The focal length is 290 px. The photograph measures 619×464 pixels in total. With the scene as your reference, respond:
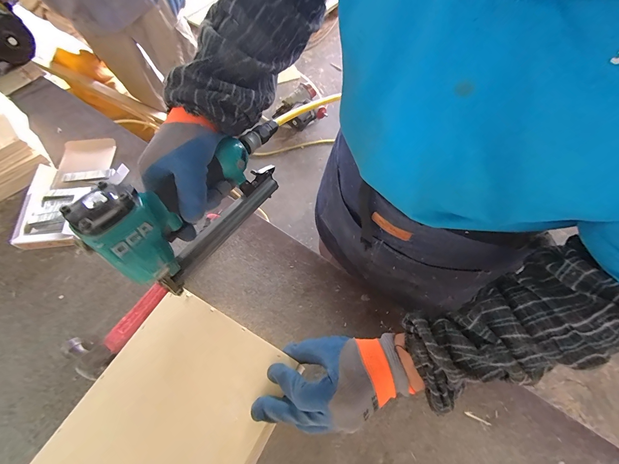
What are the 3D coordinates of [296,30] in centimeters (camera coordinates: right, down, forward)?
(-1.7, -25.7, 37.0)

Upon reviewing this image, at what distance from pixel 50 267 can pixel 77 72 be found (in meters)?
1.074

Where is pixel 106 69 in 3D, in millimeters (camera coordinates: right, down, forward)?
(-887, -713, 1275)

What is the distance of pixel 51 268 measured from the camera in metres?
0.562

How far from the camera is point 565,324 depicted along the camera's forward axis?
26.9cm

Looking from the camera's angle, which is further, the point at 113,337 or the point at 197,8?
the point at 197,8

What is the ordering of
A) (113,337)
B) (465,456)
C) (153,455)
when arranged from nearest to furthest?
(153,455) → (465,456) → (113,337)

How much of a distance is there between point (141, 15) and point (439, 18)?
4.369 ft

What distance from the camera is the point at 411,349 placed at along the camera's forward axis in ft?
1.063

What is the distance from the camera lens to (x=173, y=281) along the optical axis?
0.352m

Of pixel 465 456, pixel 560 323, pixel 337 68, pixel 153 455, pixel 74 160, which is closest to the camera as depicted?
pixel 560 323

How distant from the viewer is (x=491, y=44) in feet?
0.613

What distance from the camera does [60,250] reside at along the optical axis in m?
0.580

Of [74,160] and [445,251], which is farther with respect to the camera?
[74,160]

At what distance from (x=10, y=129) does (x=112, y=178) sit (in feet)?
0.906

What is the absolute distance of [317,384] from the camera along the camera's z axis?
308 millimetres

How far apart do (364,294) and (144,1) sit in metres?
1.289

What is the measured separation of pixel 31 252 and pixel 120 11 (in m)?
0.944

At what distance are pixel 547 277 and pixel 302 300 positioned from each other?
34.6 centimetres

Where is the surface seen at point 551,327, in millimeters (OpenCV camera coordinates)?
(226, 90, 273)

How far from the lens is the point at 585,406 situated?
1077 mm

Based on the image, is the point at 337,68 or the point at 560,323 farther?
the point at 337,68

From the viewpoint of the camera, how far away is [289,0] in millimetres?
340
